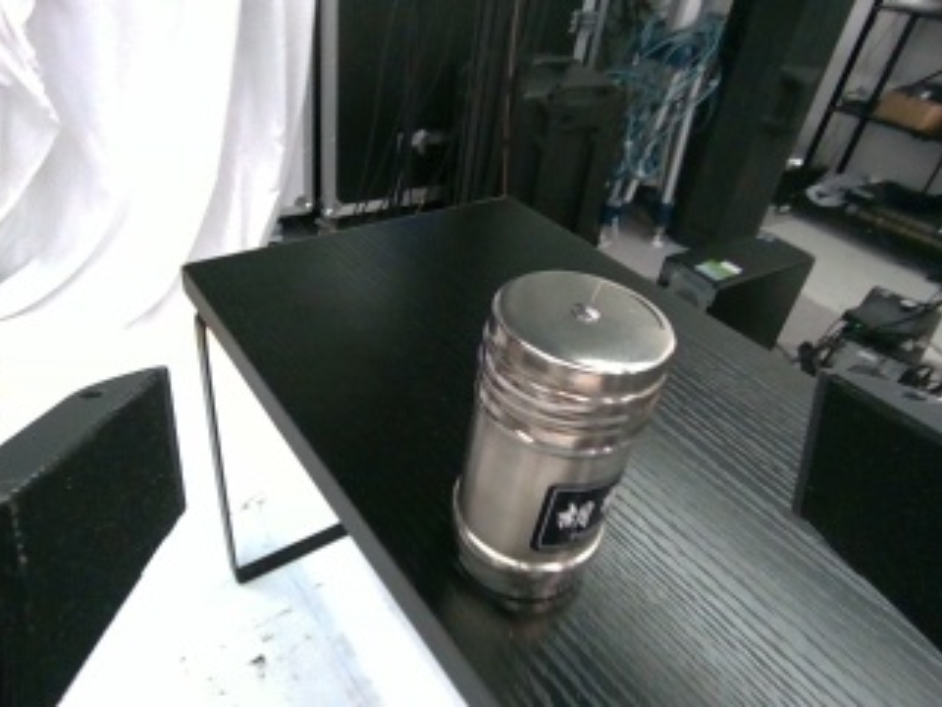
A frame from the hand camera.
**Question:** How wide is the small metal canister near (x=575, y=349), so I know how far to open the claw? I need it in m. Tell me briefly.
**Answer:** Something like 0.036 metres.

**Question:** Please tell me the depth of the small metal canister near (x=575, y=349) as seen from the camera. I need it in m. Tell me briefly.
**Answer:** Looks like 0.130 metres.

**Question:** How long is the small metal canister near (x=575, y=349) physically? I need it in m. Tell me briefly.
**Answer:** 0.084 metres or so.

